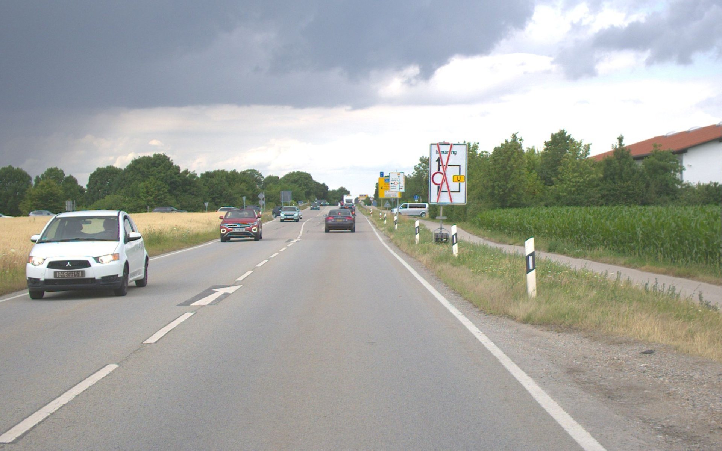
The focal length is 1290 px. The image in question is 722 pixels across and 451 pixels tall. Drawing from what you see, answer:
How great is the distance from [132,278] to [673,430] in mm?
15374

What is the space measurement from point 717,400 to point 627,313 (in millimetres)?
5381

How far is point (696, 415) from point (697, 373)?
1.86 m

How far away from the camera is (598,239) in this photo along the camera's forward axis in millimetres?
48096

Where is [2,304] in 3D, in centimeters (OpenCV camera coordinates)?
(-590, 137, 2132)

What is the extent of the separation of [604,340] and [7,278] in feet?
53.9

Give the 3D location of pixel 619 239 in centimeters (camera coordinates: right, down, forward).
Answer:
(907, 62, 4472)

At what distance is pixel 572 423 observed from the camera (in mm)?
9004

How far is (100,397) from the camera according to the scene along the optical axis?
33.0ft

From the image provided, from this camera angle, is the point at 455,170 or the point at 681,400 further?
the point at 455,170

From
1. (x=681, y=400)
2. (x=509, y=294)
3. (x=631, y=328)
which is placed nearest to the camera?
(x=681, y=400)

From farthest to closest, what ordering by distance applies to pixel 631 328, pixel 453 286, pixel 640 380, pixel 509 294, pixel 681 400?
1. pixel 453 286
2. pixel 509 294
3. pixel 631 328
4. pixel 640 380
5. pixel 681 400

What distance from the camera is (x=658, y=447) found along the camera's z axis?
8.15 metres

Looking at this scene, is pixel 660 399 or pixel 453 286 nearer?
pixel 660 399

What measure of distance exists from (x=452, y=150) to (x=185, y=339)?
28.6 meters

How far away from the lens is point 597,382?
11184 millimetres

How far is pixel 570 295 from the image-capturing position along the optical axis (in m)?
17.4

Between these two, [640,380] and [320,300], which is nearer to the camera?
[640,380]

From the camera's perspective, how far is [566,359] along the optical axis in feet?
42.1

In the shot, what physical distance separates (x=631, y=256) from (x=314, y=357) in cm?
2664

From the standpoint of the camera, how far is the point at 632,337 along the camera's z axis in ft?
44.1

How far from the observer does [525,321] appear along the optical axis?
16401 millimetres

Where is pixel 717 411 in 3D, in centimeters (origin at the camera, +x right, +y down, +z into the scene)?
(259, 137, 930)
